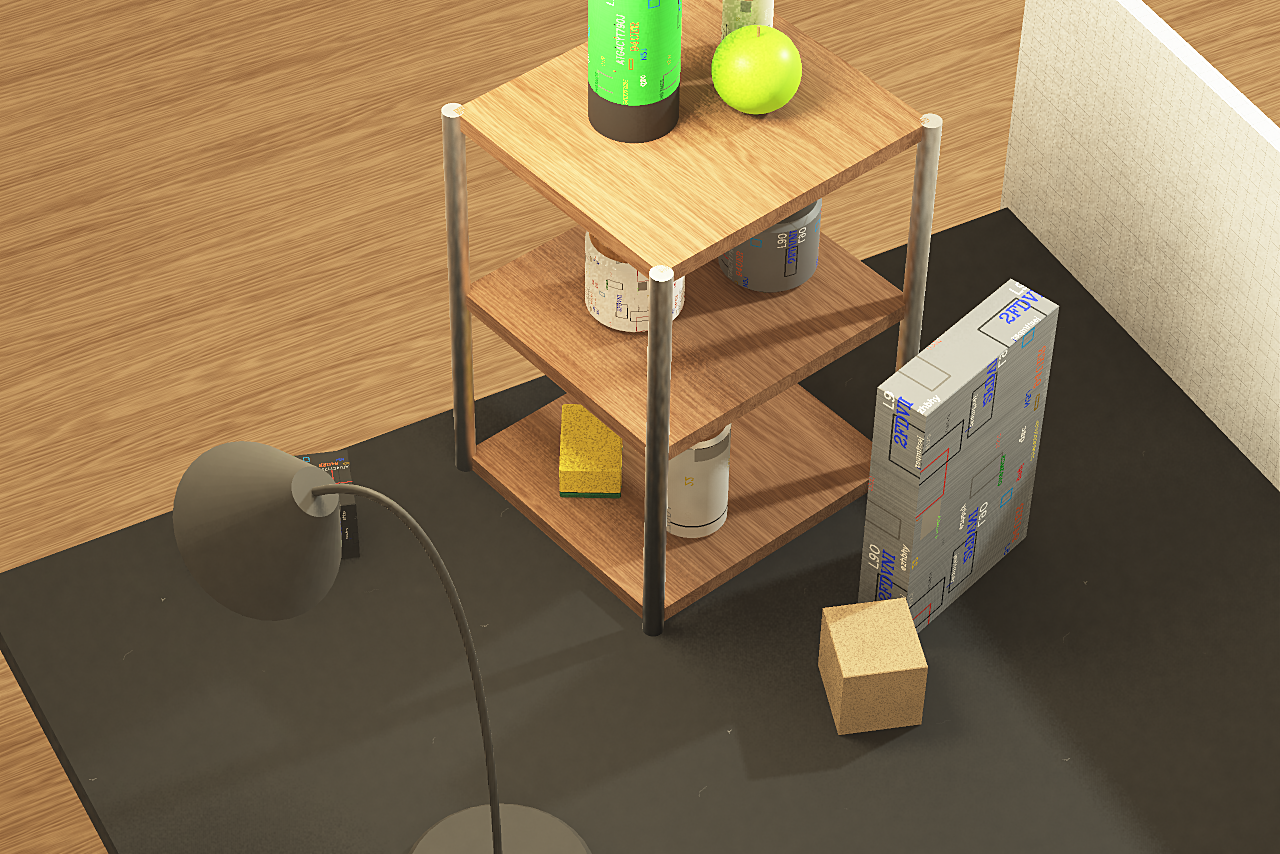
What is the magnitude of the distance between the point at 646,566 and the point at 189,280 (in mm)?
1696

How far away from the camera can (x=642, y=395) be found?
266.8 cm

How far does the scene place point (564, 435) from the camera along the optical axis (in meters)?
2.865

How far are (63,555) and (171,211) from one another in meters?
1.590

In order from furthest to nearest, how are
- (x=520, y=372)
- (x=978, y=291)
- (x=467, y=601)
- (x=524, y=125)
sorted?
(x=520, y=372), (x=978, y=291), (x=467, y=601), (x=524, y=125)

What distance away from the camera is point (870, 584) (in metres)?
2.738

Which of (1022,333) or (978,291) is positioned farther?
(978,291)

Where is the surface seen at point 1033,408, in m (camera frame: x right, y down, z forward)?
(0.341, -0.016, 2.722)

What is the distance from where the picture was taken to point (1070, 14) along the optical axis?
2.950 m

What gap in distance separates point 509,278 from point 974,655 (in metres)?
0.526

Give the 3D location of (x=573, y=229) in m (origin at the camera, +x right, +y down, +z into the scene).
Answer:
(-0.060, -0.177, 2.819)

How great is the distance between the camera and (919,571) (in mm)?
2704

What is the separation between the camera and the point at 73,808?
360.6 cm

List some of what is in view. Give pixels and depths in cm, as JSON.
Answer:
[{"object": "box", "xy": [957, 454], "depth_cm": 264.4}]

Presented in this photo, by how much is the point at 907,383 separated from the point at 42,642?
794 millimetres

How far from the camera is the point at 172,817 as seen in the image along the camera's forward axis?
2614mm

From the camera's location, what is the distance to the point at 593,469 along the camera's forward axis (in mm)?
2835

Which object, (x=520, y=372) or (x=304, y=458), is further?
(x=520, y=372)
